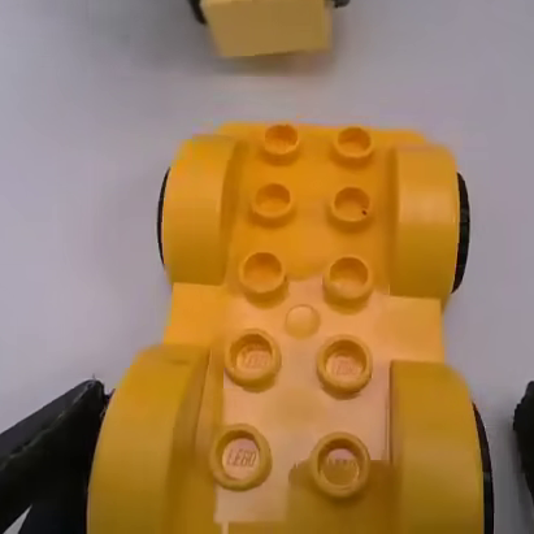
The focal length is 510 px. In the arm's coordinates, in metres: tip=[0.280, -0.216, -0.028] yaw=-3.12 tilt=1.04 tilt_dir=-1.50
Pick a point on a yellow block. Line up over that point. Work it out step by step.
Yellow block: pixel (265, 4)
Spot straight below the gripper: (310, 411)
Gap right in the image ≈ -0.009 m
Gap up in the image ≈ 0.095 m
Image right, in the arm's axes = (cos(yaw), sin(yaw)) = (cos(-3.12), sin(-3.12)) = (-1.000, -0.022)
Image up, in the arm's axes = (-sin(yaw), cos(yaw)) = (0.022, -1.000)
Move = gap right · image right + gap up · image up = -0.009 · (-1.000, -0.022) + 0.095 · (0.022, -1.000) = (0.011, -0.095) m
Target = tip + move = (0.280, -0.216) + (0.011, -0.095) = (0.291, -0.311) m
Length of the move = √(0.011² + (-0.095)²) = 0.096 m
Lined up to begin with (within 0.02 m)? 0.096 ≥ 0.02, so no
